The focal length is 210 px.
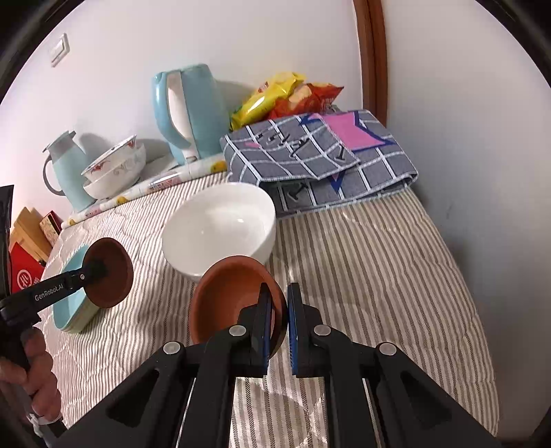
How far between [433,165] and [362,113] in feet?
0.600

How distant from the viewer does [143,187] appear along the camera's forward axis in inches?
14.23

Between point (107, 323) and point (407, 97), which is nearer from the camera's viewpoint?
point (107, 323)

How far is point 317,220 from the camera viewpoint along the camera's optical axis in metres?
0.261

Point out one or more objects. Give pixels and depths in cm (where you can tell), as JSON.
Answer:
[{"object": "light blue square plate", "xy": [72, 307]}, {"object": "wall", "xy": [465, 138]}, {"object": "white bowl", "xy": [220, 227], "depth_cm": 24.8}]

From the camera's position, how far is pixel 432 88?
243 millimetres

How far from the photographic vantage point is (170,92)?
27.8cm

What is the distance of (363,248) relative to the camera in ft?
0.739

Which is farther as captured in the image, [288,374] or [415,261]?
[415,261]

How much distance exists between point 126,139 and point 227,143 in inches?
15.75

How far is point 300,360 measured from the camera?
64 mm

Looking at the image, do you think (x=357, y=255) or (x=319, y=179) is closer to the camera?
(x=357, y=255)

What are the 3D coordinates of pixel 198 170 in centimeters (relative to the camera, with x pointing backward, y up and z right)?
(-35.4, 11.8, -14.9)

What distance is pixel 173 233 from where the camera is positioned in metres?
0.211

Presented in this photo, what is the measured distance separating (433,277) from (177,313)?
28.7cm

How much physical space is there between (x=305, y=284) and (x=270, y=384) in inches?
4.17

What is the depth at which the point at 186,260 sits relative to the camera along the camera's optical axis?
20.9cm

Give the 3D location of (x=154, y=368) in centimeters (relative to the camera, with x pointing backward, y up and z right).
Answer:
(-5.1, -4.4, -4.2)
